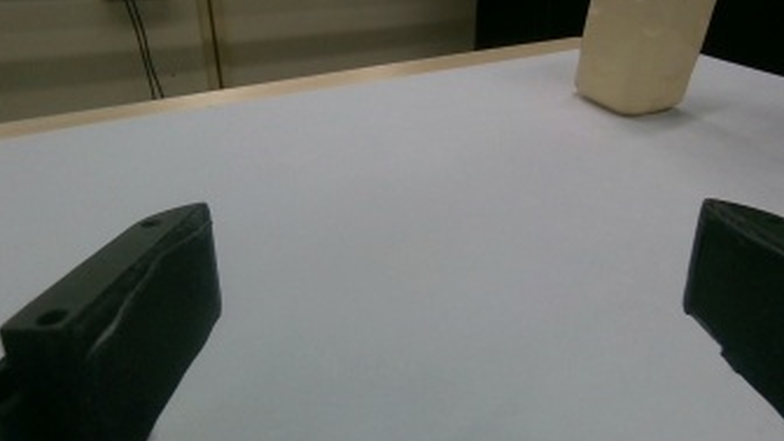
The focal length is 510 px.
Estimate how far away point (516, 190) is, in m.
0.33
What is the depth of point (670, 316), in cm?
23.9
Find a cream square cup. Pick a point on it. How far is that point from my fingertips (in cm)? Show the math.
Where the fingertips would meet: pixel (445, 223), depth ≈ 11.4 cm
Cream square cup: pixel (645, 43), depth ≈ 41.7 cm
Ahead = object depth − fingertip depth = 41.7 − 11.4 = 30.3 cm
Right of the fingertips ≈ 19.2 cm
Down from the fingertips ≈ -12.9 cm
Straight-line distance = √(ahead² + right² + down²) = √(30.3² + 19.2² + (-12.9)²) = 38.1 cm
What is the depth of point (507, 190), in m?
0.33
